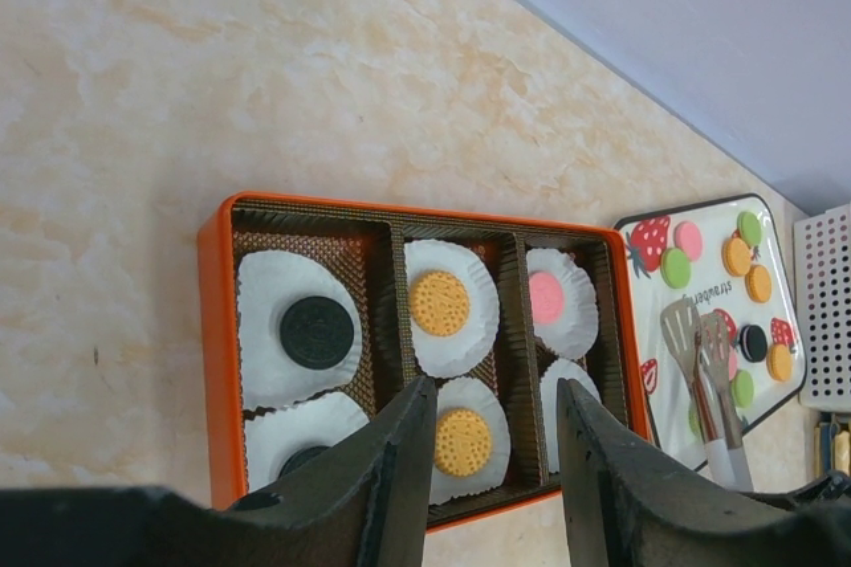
Q: In image coordinates where x increases rightward, what sign, negative or positive, does the horizontal displacement from the pink cookie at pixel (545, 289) to the black disc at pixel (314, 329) have?
A: Negative
Q: Which direction should a lid resting on the black disc be shifted in the image to cover the pink cookie instead, left or right?
A: Right
